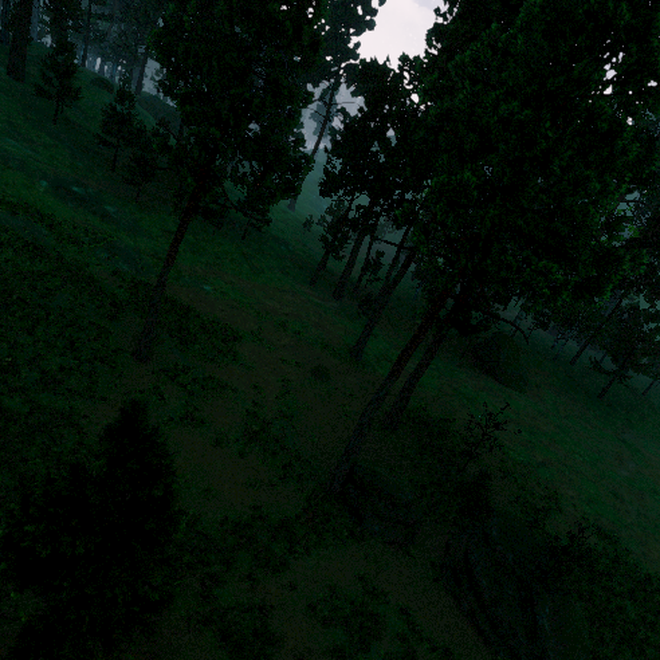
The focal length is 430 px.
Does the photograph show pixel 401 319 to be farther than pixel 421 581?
Yes

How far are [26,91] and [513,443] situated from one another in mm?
65673

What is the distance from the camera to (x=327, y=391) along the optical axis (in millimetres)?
33773

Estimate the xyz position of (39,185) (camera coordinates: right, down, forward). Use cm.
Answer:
(-2304, -1152, 3478)

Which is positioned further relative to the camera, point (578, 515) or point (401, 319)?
point (401, 319)

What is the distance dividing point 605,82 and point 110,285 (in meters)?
30.5

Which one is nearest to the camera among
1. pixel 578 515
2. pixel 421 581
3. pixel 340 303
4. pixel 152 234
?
pixel 421 581

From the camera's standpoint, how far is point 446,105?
18834 millimetres

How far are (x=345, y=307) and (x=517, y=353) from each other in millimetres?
23285

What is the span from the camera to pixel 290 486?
23471mm

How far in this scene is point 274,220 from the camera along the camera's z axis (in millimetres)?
71379

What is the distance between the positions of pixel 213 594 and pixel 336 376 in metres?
21.4

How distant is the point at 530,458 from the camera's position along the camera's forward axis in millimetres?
37273

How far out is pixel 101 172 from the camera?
46.0m

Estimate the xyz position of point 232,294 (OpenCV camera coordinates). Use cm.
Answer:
(-902, -337, 4034)

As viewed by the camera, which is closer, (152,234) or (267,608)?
(267,608)

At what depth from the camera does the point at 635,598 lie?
25.9 metres

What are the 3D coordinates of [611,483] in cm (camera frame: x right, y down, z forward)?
(2606, 1418, 3911)

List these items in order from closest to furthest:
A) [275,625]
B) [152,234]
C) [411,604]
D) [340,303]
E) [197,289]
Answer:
[275,625] → [411,604] → [197,289] → [152,234] → [340,303]

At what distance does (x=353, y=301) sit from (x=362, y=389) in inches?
929

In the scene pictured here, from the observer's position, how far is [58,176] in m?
36.8

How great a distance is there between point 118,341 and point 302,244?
143ft

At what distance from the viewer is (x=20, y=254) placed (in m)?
27.0
